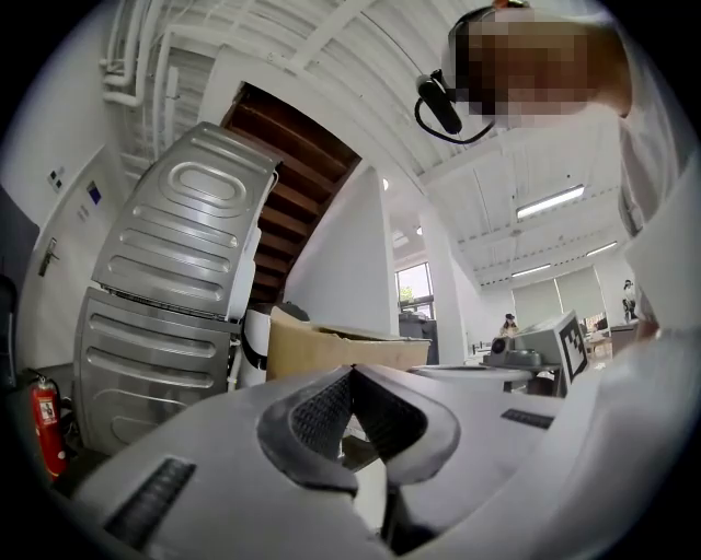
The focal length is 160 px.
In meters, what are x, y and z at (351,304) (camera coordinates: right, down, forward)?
(-0.002, 0.188, 1.252)

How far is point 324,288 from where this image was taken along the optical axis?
157.5 cm

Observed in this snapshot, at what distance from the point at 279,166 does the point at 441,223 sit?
1774 millimetres

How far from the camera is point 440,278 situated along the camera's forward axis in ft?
5.226

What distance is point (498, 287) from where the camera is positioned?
16.098 feet

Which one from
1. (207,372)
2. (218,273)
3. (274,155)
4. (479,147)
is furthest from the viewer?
(479,147)

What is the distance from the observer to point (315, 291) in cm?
167.2

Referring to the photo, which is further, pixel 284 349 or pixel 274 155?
pixel 274 155

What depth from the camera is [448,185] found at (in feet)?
5.890

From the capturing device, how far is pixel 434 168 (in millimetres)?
1592

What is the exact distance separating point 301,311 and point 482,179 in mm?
2657

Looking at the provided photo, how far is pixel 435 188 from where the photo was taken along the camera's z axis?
67.43 inches

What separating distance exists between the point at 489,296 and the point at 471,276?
2235 millimetres

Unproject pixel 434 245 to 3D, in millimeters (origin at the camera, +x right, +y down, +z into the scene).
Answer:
(940, -394, 1737)

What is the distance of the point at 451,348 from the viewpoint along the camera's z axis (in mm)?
1319

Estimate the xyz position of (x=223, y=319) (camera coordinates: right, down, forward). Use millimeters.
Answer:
(-411, 129, 450)

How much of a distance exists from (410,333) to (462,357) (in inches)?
21.30

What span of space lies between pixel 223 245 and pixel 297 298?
5.051 ft

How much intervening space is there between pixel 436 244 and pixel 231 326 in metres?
1.929

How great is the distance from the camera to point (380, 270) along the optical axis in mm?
1123

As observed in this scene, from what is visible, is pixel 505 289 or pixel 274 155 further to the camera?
pixel 505 289

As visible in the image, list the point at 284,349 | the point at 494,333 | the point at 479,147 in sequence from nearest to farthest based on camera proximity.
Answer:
the point at 284,349, the point at 479,147, the point at 494,333
